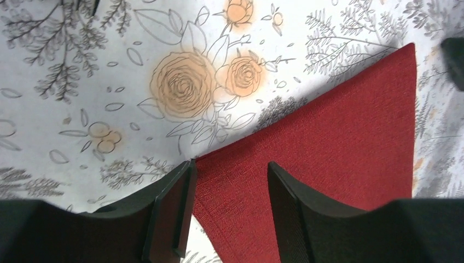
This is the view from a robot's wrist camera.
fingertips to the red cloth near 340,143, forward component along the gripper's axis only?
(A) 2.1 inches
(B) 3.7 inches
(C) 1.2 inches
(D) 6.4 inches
(A) 2.1 inches
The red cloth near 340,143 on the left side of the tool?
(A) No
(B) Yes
(A) No
